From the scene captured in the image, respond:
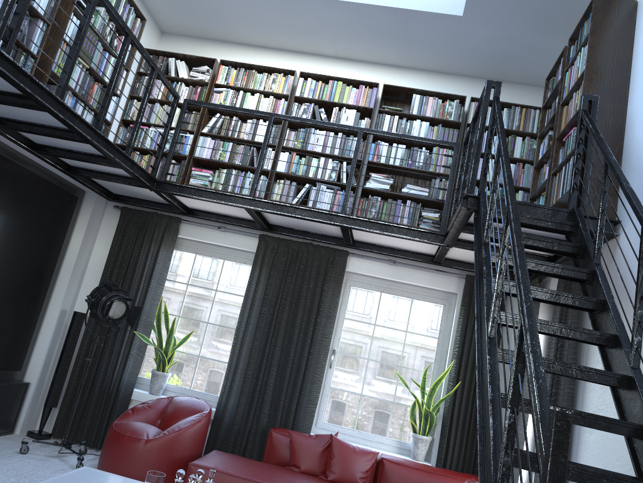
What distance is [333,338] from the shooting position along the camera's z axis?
18.3ft

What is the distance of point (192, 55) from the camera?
6.44 m

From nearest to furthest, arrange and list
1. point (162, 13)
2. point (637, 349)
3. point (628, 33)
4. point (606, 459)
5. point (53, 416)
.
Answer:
point (637, 349)
point (606, 459)
point (628, 33)
point (53, 416)
point (162, 13)

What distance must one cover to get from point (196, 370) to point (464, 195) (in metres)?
3.47

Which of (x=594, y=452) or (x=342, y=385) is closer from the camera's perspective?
(x=594, y=452)

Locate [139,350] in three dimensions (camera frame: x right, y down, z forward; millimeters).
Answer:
(-1811, 1303, 5523)

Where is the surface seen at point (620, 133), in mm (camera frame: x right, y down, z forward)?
(1954, -562, 3634)

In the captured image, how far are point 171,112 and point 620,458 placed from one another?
4.31 metres

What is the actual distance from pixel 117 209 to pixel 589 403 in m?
4.84

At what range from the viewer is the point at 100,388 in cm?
546

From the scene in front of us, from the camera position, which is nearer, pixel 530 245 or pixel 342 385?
pixel 530 245

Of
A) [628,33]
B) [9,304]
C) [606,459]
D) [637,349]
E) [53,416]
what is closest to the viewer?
[637,349]

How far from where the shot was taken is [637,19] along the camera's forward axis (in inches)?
150

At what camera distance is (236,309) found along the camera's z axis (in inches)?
228

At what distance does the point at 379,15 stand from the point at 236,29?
67.3 inches

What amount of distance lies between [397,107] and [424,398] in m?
2.88

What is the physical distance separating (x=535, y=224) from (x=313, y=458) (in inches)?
107

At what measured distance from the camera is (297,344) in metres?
5.38

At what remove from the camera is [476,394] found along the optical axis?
5074 mm

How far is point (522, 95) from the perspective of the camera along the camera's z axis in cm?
590

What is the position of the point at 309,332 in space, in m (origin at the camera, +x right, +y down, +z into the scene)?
(-0.11, 1.09, 5.36)

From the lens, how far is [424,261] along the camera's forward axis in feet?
18.1

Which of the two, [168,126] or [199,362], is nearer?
[168,126]
